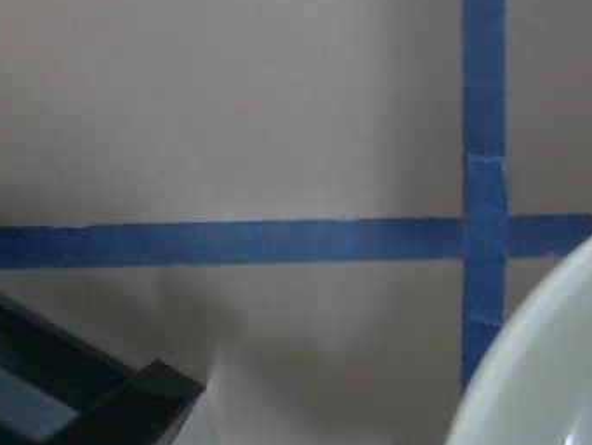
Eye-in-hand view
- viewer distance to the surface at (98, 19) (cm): 19.2
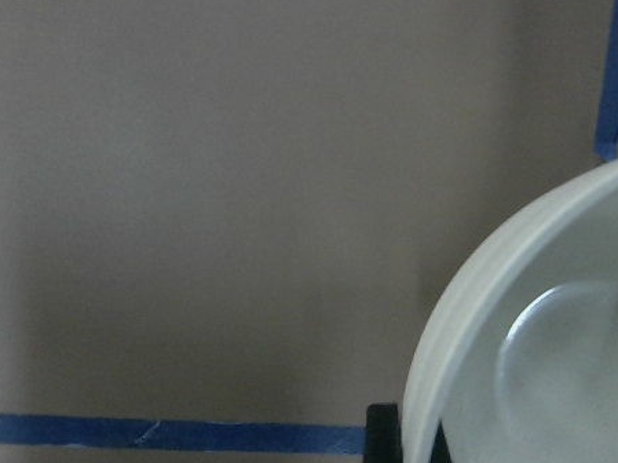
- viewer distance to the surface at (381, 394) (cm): 20.8
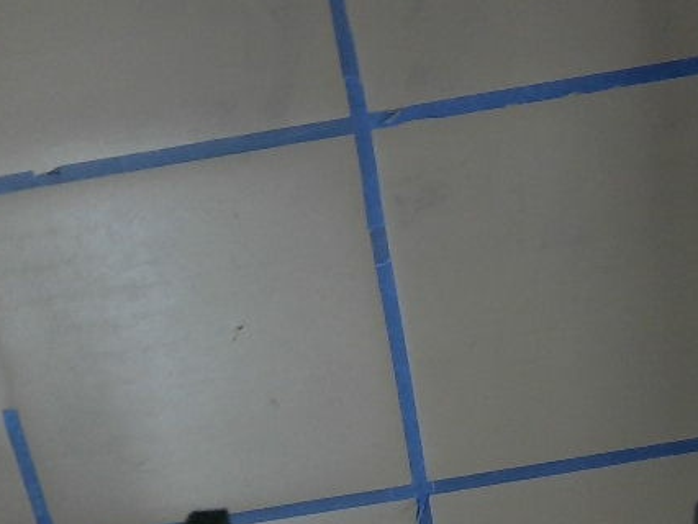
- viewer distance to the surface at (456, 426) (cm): 48.2
